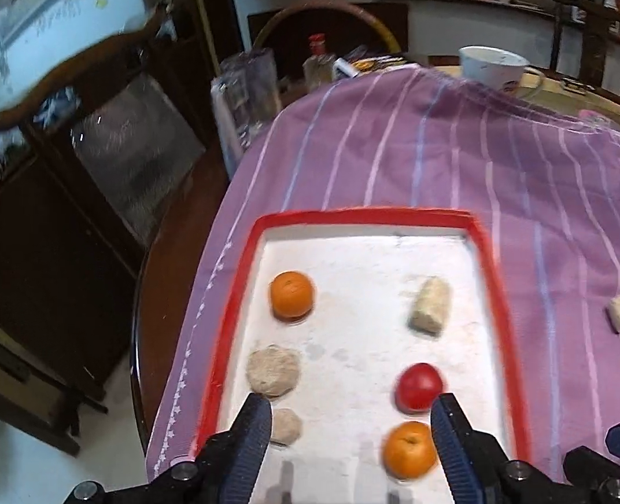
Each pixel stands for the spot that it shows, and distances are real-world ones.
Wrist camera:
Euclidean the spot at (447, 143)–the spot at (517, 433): 0.333 m
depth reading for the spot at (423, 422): 0.206 m
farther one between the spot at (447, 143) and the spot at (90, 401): the spot at (90, 401)
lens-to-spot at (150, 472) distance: 0.237 m
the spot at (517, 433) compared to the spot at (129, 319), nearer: the spot at (517, 433)
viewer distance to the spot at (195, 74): 1.330 m
